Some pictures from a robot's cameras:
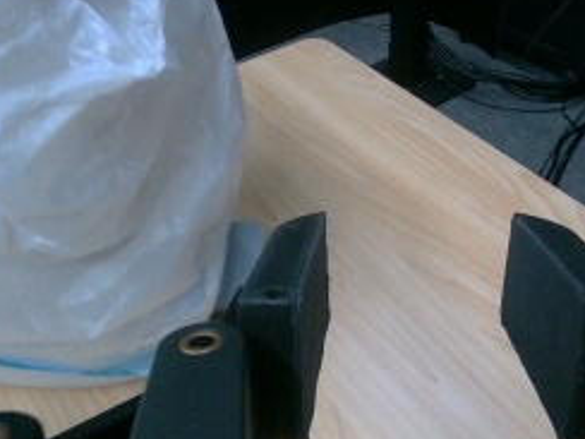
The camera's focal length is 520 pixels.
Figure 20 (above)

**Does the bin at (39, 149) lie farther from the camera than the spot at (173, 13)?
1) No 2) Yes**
1

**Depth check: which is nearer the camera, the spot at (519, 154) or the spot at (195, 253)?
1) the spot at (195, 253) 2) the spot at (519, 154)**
1

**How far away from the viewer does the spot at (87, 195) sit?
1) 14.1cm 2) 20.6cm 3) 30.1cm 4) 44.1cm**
2

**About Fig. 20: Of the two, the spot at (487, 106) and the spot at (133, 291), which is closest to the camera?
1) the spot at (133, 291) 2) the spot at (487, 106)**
1

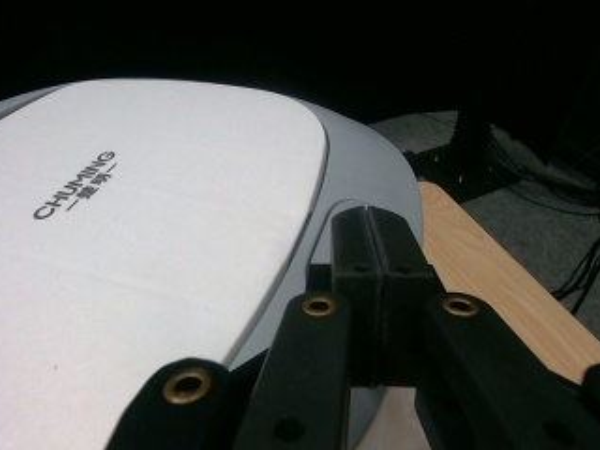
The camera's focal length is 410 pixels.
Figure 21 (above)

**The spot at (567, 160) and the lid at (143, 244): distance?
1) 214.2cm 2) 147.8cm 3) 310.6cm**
2

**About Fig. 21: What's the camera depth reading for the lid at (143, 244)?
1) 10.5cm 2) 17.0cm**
1

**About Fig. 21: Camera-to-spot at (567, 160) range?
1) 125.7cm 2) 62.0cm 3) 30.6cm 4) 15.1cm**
1

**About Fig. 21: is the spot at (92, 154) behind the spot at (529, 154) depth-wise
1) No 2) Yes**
1

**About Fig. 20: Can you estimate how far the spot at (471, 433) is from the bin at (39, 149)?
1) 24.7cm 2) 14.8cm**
1

